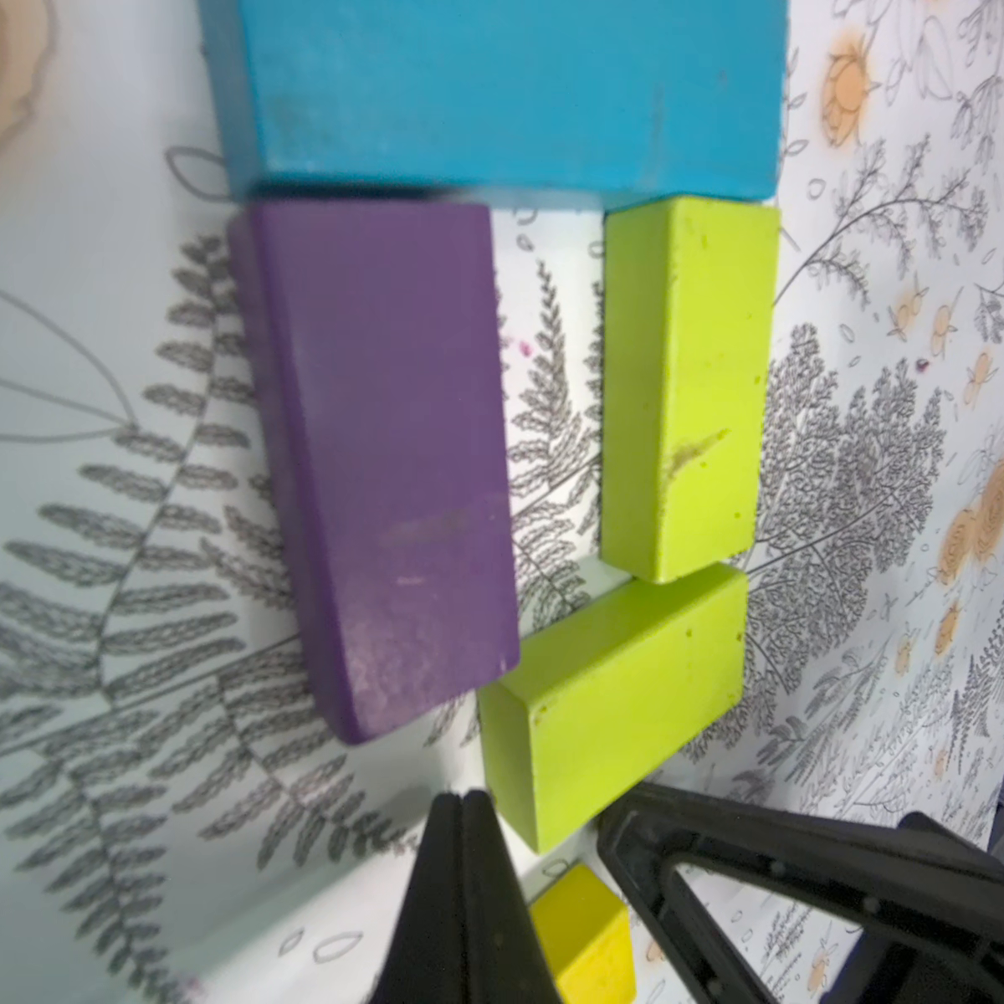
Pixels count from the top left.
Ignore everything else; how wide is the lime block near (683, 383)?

3.1 cm.

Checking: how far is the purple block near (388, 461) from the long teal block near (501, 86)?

4.3 cm.

